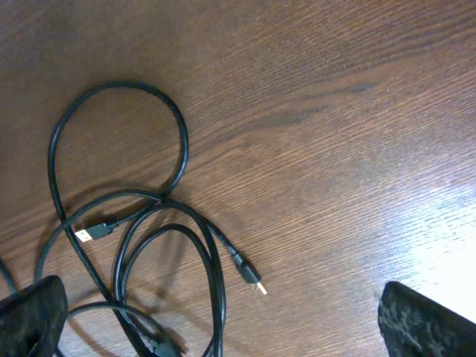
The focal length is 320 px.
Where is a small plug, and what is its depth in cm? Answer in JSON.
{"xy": [246, 269], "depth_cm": 26.3}
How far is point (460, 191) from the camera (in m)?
0.230
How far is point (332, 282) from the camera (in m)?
0.254
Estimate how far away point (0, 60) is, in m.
0.284
